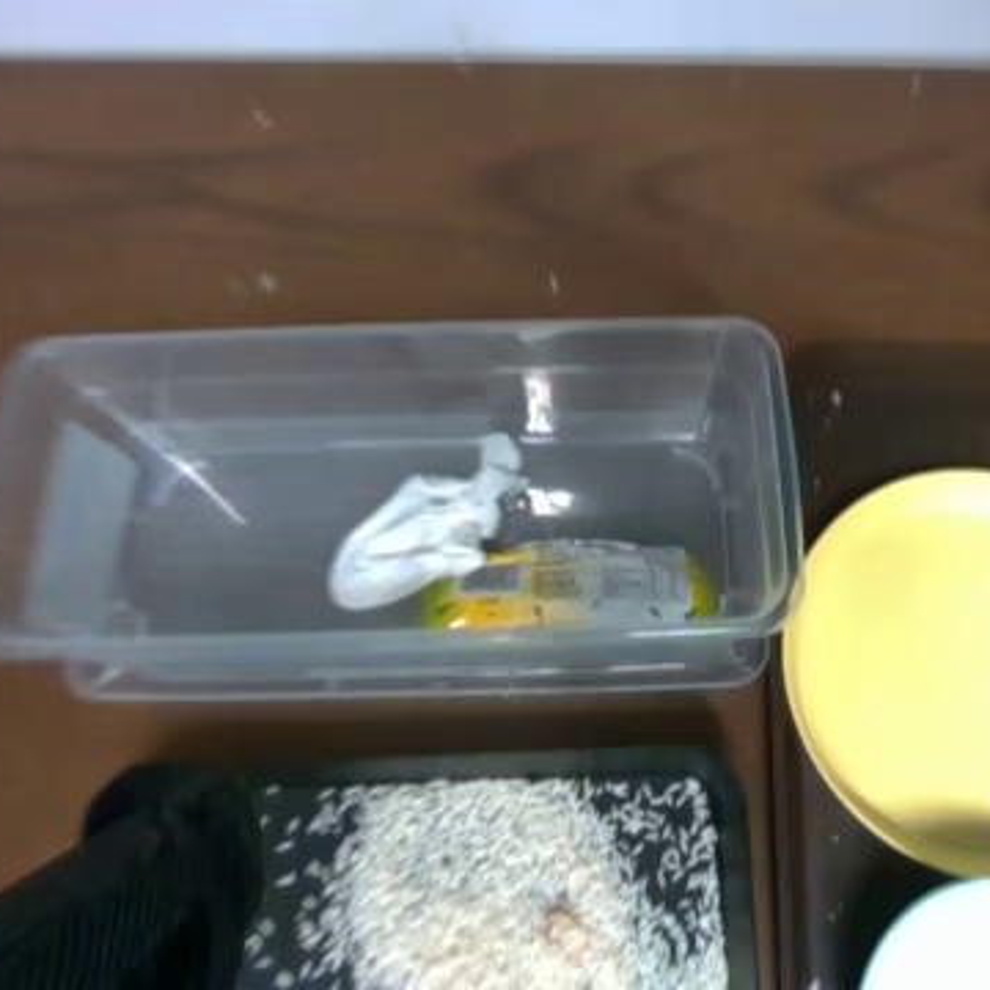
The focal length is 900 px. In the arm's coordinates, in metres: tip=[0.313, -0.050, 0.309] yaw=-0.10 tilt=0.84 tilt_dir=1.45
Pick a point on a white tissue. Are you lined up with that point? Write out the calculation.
White tissue: at (413, 540)
Spot straight below the gripper: (603, 845)
Offset right in the picture ≈ -0.087 m
Offset up in the picture ≈ 0.127 m
Picture right, in the arm's axes = (cos(yaw), sin(yaw)) = (cos(-0.10), sin(-0.10)) = (0.995, -0.100)
Picture up, in the arm's axes = (-sin(yaw), cos(yaw)) = (0.100, 0.995)
Move = offset right × picture right + offset up × picture up = -0.087 × (0.995, -0.100) + 0.127 × (0.100, 0.995) = (-0.074, 0.135) m
Goal = tip + move = (0.313, -0.050) + (-0.074, 0.135) = (0.239, 0.085) m
Distance to move = √((-0.074)² + 0.135²) = 0.154 m
Lined up (within 0.02 m)? 0.154 ≥ 0.02, so no
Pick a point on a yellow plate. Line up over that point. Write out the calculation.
Yellow plate: at (983, 633)
Spot straight below the gripper: (603, 845)
Offset right in the picture ≈ 0.177 m
Offset up in the picture ≈ 0.094 m
Picture right, in the arm's axes = (cos(yaw), sin(yaw)) = (cos(-0.10), sin(-0.10)) = (0.995, -0.100)
Picture up, in the arm's axes = (-sin(yaw), cos(yaw)) = (0.100, 0.995)
Move = offset right × picture right + offset up × picture up = 0.177 × (0.995, -0.100) + 0.094 × (0.100, 0.995) = (0.186, 0.076) m
Goal = tip + move = (0.313, -0.050) + (0.186, 0.076) = (0.499, 0.026) m
Distance to move = √(0.186² + 0.076²) = 0.201 m
Lined up to begin with (within 0.02 m)? 0.201 ≥ 0.02, so no
